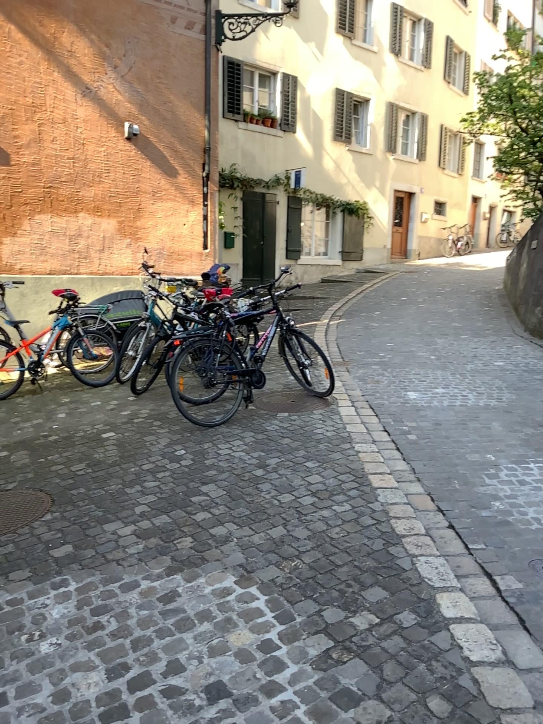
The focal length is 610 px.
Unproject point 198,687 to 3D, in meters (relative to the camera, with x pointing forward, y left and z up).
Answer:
(1.99, 0.25, -1.07)

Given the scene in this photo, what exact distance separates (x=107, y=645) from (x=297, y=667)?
28.0 inches

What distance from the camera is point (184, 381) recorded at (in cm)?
476

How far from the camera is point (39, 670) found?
213cm

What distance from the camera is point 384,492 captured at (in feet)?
11.3

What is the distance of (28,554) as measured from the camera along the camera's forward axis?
2945 mm

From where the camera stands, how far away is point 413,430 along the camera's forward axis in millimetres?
4559

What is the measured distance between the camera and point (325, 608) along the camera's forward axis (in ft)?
7.75

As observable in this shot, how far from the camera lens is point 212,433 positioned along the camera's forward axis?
460cm

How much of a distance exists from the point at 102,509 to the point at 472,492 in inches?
82.7

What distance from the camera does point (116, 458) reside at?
4.16 m

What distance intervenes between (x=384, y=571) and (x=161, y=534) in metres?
1.13

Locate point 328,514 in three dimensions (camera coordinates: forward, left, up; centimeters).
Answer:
(315, -29, -81)

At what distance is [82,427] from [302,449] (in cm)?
189

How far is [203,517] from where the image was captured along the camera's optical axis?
10.5ft

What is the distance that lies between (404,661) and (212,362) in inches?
123

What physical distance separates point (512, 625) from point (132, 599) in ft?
4.89

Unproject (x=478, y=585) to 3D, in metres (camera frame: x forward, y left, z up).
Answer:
(2.52, -0.85, -0.94)
